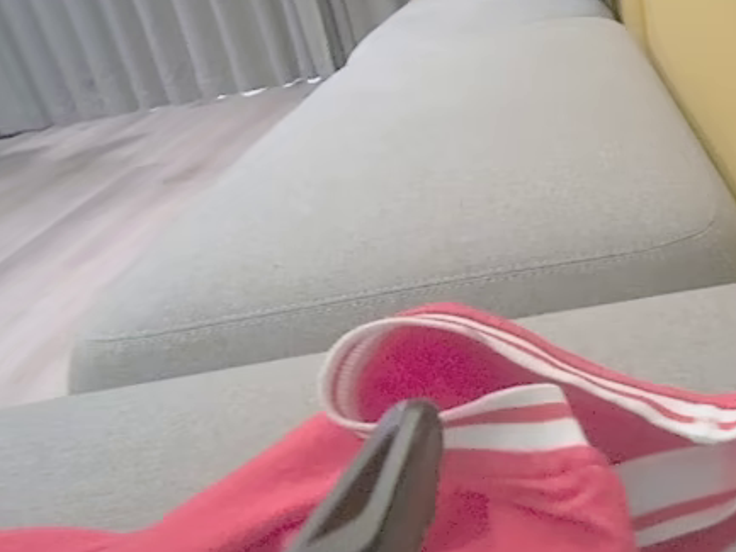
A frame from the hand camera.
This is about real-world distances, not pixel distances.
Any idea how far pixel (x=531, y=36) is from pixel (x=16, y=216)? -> 1.90 metres
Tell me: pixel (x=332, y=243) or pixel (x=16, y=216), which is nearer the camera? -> pixel (x=332, y=243)
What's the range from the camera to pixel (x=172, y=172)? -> 2.86 metres
